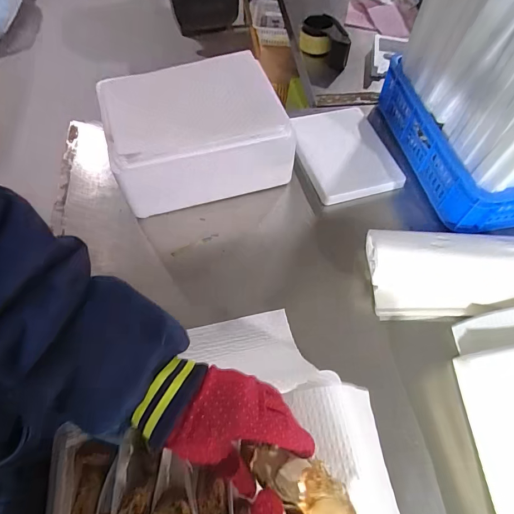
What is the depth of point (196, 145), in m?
0.572
